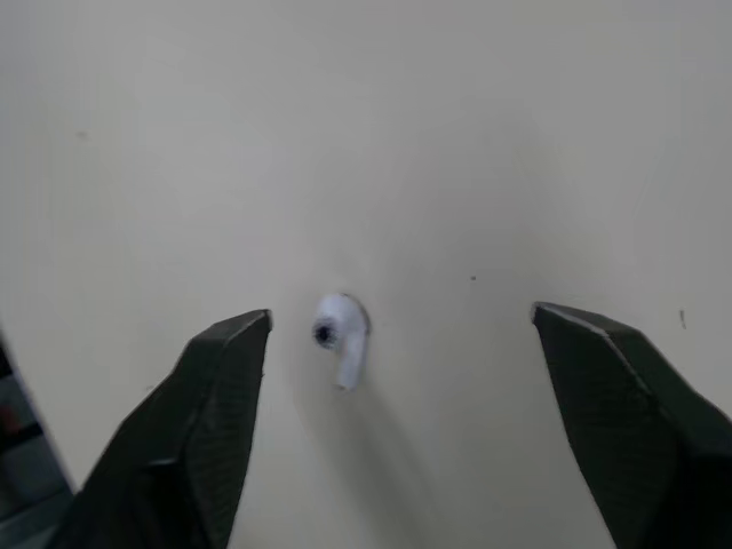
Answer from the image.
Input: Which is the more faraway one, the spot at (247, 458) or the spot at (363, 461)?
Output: The spot at (363, 461).
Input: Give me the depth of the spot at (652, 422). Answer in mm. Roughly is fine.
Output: 62 millimeters.
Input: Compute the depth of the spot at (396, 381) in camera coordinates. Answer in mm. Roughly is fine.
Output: 129 millimeters.
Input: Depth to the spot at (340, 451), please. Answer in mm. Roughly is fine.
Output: 134 millimeters.
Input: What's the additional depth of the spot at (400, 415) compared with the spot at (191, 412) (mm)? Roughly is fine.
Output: 69 millimeters.
